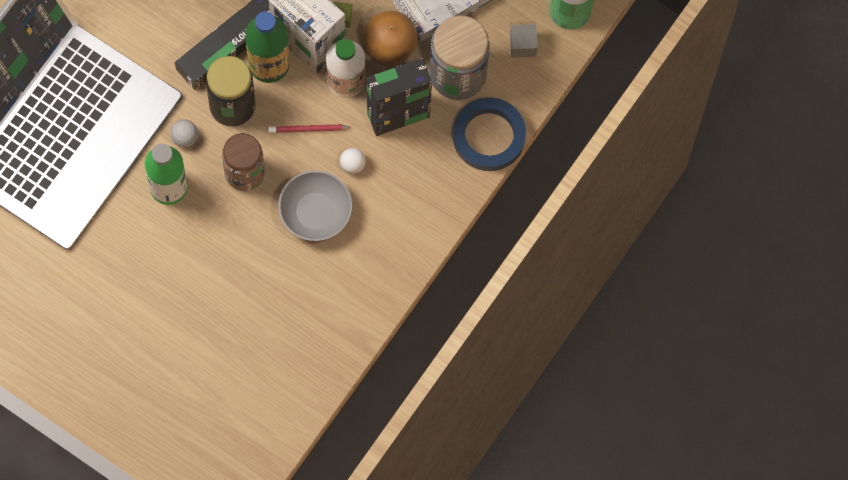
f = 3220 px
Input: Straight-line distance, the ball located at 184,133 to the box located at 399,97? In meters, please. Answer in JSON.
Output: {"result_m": 0.35}
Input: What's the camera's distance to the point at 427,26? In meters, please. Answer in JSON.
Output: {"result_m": 4.99}
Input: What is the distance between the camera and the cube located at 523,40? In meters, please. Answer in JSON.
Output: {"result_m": 4.98}
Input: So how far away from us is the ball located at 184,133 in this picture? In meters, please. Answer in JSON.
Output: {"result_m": 4.93}
